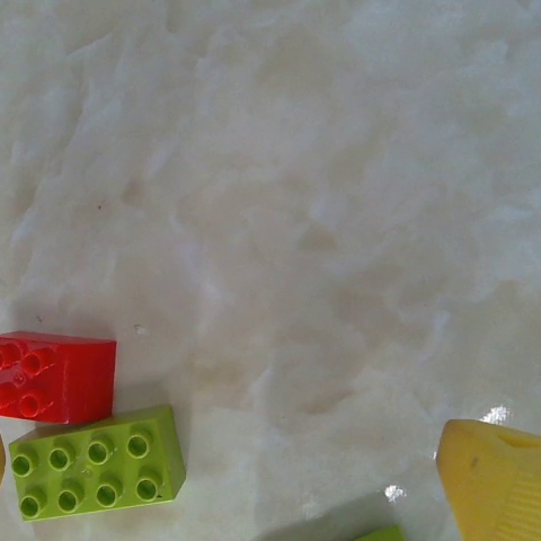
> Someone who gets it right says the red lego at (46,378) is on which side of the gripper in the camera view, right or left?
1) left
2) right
1
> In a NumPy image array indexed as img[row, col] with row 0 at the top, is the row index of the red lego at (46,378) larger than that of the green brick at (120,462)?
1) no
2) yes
1
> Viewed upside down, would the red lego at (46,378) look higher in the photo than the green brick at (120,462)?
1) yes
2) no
2
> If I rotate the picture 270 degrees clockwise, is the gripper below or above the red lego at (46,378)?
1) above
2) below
1
